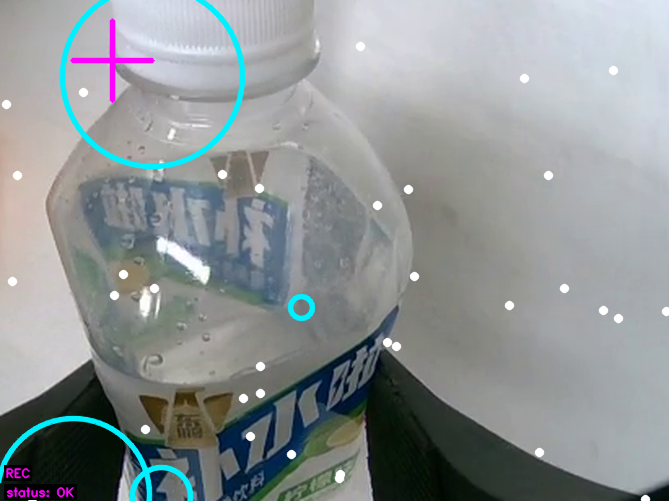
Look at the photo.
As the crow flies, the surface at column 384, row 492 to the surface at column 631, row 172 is 0.17 m.
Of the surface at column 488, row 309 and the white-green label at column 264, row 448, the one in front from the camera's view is the white-green label at column 264, row 448.
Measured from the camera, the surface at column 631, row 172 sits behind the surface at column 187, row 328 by 0.14 m.
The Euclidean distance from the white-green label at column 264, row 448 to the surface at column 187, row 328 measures 0.03 m.
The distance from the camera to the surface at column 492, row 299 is 0.26 m.
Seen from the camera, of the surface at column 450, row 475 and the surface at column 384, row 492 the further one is the surface at column 384, row 492.
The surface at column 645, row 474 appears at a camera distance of 0.26 m.
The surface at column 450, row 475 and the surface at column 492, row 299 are 0.19 m apart.
